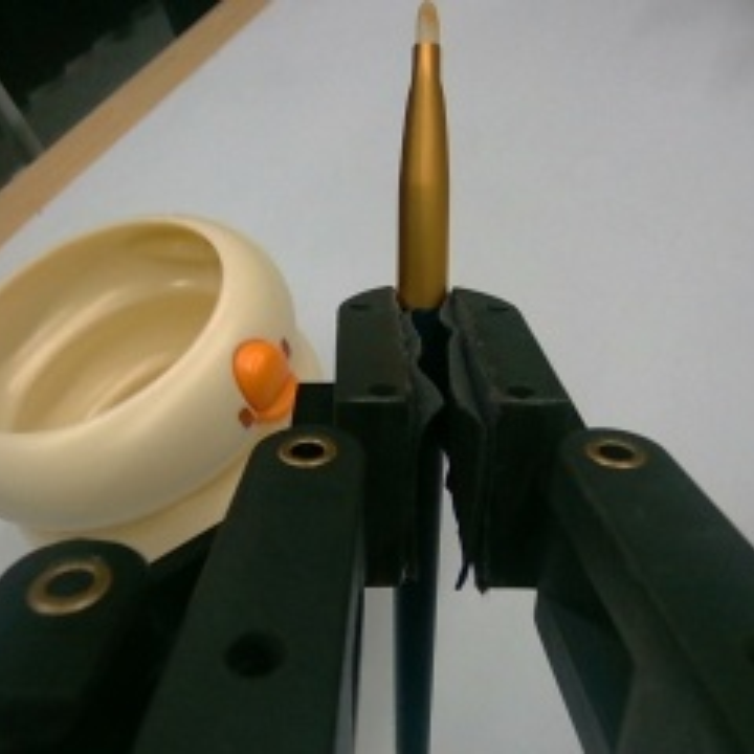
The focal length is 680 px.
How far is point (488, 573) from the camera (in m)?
0.089
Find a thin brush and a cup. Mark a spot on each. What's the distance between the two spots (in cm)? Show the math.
Thin brush: pixel (428, 174), depth ~ 10.6 cm
Cup: pixel (98, 384), depth ~ 24.2 cm
Gap in the image plane ~ 11.2 cm
Depth gap = 24.2 - 10.6 = 13.6 cm
Total distance = sqrt(gap in the image plane**2 + depth gap**2) = sqrt(11.2**2 + 13.6**2) = 17.6 cm
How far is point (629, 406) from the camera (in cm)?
24.2
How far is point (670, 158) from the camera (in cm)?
32.7
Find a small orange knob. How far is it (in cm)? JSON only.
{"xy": [262, 375], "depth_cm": 16.6}
